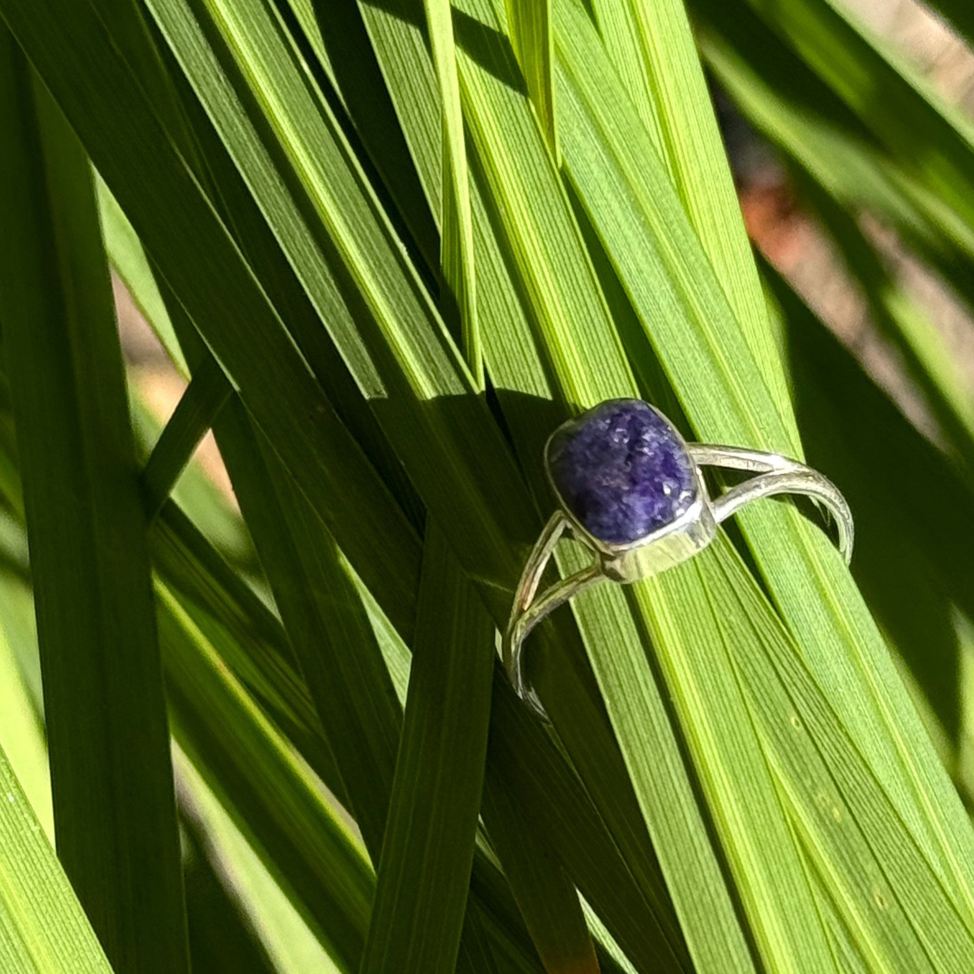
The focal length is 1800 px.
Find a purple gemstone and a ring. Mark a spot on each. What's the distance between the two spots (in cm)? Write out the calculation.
Purple gemstone: at (621, 471), depth ≈ 10.0 cm
Ring: at (642, 508), depth ≈ 10.1 cm
Difference across the image ≈ 0.2 cm
Depth difference = 10.1 - 10.0 = 0.1 cm
Total distance = sqrt(difference across the image^2 + depth difference^2) = sqrt(0.2^2 + 0.1^2) = 0.2 cm
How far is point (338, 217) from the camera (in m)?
0.106
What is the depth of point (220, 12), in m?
0.107
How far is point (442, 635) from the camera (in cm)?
10.9
